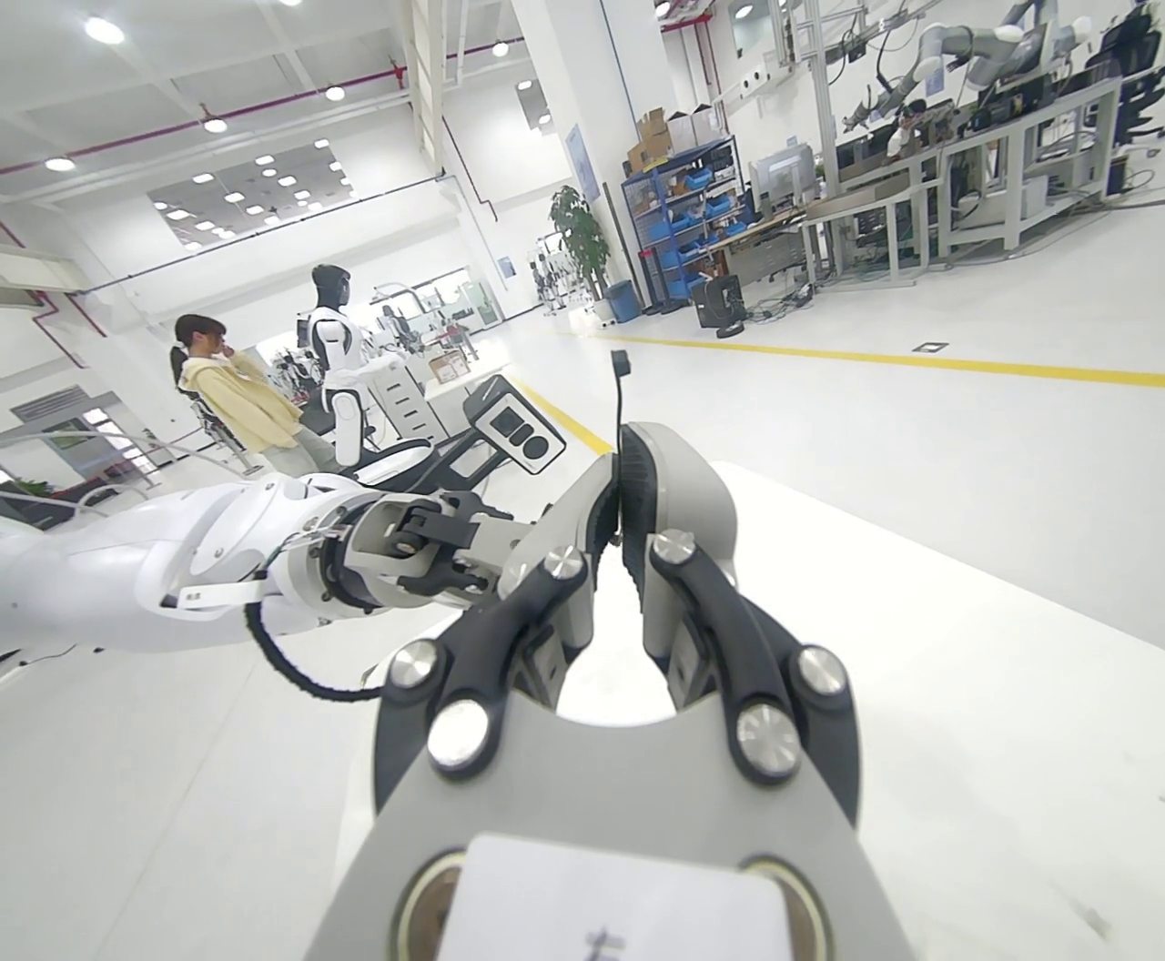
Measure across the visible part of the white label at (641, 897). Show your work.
Physical size ≈ 3.6 cm
Opposite edges: (454, 897), (782, 897)
Apparent size = 782 - 454 = 328 px
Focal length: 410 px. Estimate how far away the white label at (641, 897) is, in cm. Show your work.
Depth = focal length · physical size / apparent size = 410 · 3.6 / 328 = 4.5 cm
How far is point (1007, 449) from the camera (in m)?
1.366
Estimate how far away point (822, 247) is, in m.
3.784
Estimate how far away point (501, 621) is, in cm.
7.5
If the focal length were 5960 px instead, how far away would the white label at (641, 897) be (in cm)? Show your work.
Depth = focal length · physical size / apparent size = 5960 · 3.6 / 328 = 65.4 cm
